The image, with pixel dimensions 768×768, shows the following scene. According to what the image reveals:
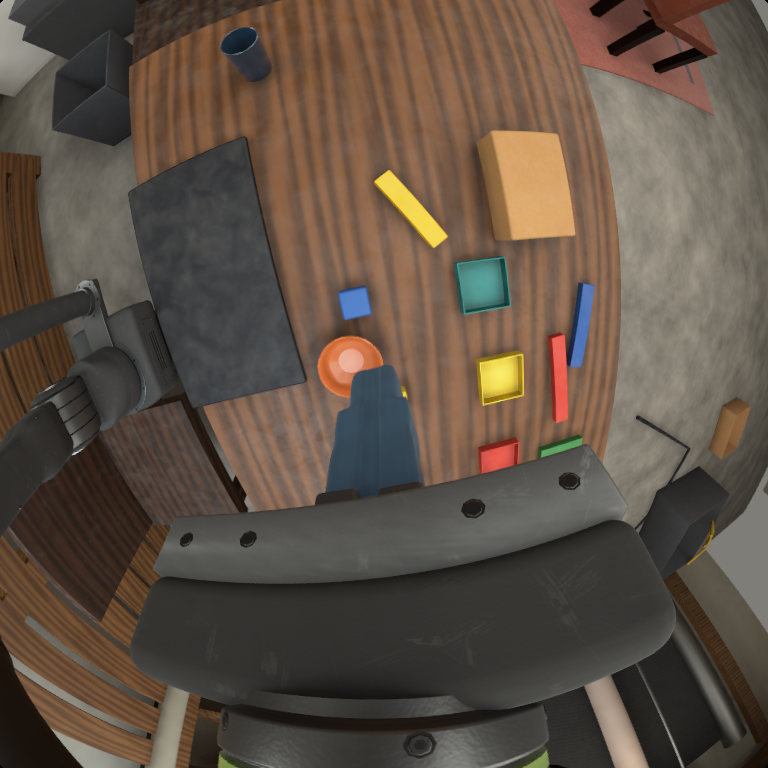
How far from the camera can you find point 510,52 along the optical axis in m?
0.382

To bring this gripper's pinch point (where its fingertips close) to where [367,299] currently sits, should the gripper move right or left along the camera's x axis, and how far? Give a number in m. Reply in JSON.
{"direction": "left", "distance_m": 0.026}

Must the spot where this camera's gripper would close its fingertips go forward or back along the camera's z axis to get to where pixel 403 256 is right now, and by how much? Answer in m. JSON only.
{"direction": "forward", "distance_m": 0.405}

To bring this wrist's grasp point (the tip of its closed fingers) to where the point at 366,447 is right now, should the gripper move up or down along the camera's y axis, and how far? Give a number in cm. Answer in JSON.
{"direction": "down", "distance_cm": 2.0}

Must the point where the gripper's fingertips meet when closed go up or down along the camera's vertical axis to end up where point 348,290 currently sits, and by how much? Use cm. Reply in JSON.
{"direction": "up", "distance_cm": 16.4}

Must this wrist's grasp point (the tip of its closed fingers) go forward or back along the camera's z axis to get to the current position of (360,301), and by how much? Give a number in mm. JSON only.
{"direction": "forward", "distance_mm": 402}

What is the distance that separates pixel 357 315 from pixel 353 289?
0.154 ft

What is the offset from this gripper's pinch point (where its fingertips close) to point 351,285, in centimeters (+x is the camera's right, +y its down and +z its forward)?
(-5.7, -18.1, 42.1)

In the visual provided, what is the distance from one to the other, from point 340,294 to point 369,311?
2.34 inches

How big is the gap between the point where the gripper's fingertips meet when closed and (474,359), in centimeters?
53.2

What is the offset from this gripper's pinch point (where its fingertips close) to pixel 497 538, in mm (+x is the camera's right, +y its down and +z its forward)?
(23, 27, -103)

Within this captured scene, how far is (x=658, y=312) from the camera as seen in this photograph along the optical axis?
144.7cm

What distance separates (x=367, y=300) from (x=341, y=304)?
46 millimetres

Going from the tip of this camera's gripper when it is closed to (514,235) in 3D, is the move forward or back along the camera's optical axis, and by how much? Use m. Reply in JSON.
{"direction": "forward", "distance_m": 0.324}

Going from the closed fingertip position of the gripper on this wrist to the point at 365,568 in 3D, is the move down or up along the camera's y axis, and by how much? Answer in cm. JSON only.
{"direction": "down", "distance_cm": 3.3}

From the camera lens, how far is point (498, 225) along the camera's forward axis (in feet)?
1.689

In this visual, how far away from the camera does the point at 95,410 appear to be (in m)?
0.423

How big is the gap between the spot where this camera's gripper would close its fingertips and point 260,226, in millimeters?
497

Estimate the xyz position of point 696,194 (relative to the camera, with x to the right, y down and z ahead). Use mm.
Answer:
(2010, -1219, 1134)

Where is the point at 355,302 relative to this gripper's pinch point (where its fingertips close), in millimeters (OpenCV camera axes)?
(-47, -143, 402)
